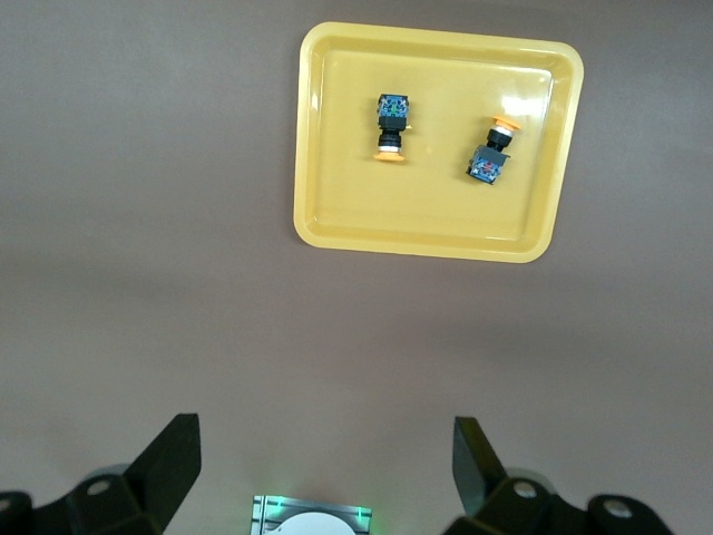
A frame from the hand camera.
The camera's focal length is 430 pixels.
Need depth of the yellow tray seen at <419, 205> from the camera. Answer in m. 0.573 m
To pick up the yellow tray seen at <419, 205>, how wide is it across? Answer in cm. 33.2 cm
